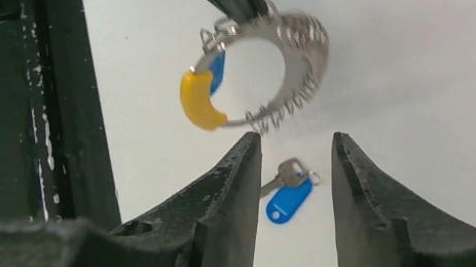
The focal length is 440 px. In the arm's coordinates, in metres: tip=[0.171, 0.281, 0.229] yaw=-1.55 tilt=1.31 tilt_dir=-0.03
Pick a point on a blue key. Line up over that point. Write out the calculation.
Blue key: at (289, 197)
Where the gripper would land: (247, 223)
Gap right in the image ≈ 0.033 m
Gap up in the image ≈ 0.021 m
Image right, in the arm's axes = (cos(yaw), sin(yaw)) = (cos(-1.55), sin(-1.55)) = (0.021, -1.000)
Image up, in the arm's axes = (-sin(yaw), cos(yaw)) = (1.000, 0.021)
Move = gap right * image right + gap up * image up = 0.033 * (0.021, -1.000) + 0.021 * (1.000, 0.021) = (0.022, -0.033) m
Target = tip + move = (0.171, 0.281) + (0.022, -0.033) = (0.193, 0.248) m
Length of the move = sqrt(0.022^2 + (-0.033)^2) = 0.040 m
Lined up before the move (within 0.02 m)? 0.040 >= 0.02, so no
